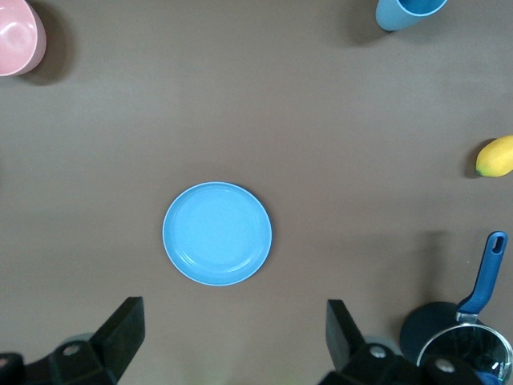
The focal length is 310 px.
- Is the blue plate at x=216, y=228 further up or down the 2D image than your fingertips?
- up
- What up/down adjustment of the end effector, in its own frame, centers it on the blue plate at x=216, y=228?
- down: 53 mm
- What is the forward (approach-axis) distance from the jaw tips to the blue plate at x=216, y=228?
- 410 mm
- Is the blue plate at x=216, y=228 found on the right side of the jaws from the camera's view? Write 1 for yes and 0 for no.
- 0
